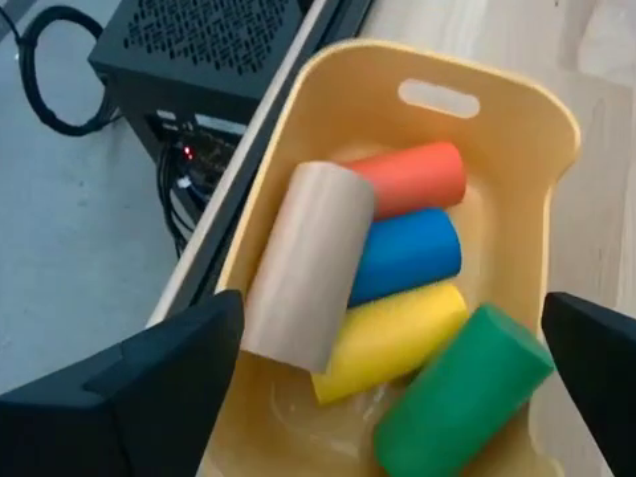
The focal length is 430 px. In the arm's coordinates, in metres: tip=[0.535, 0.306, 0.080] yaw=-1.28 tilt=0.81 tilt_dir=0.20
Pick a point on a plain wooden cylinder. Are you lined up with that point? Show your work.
Plain wooden cylinder: pixel (297, 296)
Where the gripper would land if it went straight down: (378, 345)
Gap right in the image ≈ -0.025 m
Gap up in the image ≈ 0.006 m
Image right, in the arm's axes = (cos(yaw), sin(yaw)) = (cos(-1.28), sin(-1.28)) = (0.287, -0.958)
Image up, in the arm's axes = (-sin(yaw), cos(yaw)) = (0.958, 0.287)
Move = gap right × image right + gap up × image up = -0.025 × (0.287, -0.958) + 0.006 × (0.958, 0.287) = (-0.001, 0.026) m
New position = tip + move = (0.535, 0.306) + (-0.001, 0.026) = (0.534, 0.332) m
Length of the move = √((-0.001)² + 0.026²) = 0.026 m
Lined up (within 0.02 m)? 0.026 ≥ 0.02, so no
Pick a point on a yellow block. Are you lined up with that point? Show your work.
Yellow block: pixel (398, 329)
Where the gripper would land if it went straight down: (378, 345)
Gap right in the image ≈ 0.007 m
Gap up in the image ≈ 0.005 m
Image right, in the arm's axes = (cos(yaw), sin(yaw)) = (cos(-1.28), sin(-1.28)) = (0.287, -0.958)
Image up, in the arm's axes = (-sin(yaw), cos(yaw)) = (0.958, 0.287)
Move = gap right × image right + gap up × image up = 0.007 × (0.287, -0.958) + 0.005 × (0.958, 0.287) = (0.007, -0.005) m
New position = tip + move = (0.535, 0.306) + (0.007, -0.005) = (0.542, 0.301) m
Length of the move = √(0.007² + (-0.005)²) = 0.009 m
Lined up (within 0.02 m)? 0.009 < 0.02, so yes
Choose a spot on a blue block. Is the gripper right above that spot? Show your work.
Blue block: pixel (412, 247)
Where the gripper would land if it went straight down: (378, 345)
Gap right in the image ≈ 0.013 m
Gap up in the image ≈ 0.035 m
Image right, in the arm's axes = (cos(yaw), sin(yaw)) = (cos(-1.28), sin(-1.28)) = (0.287, -0.958)
Image up, in the arm's axes = (-sin(yaw), cos(yaw)) = (0.958, 0.287)
Move = gap right × image right + gap up × image up = 0.013 × (0.287, -0.958) + 0.035 × (0.958, 0.287) = (0.037, -0.002) m
New position = tip + move = (0.535, 0.306) + (0.037, -0.002) = (0.572, 0.304) m
Length of the move = √(0.037² + (-0.002)²) = 0.037 m
Lined up (within 0.02 m)? 0.037 ≥ 0.02, so no
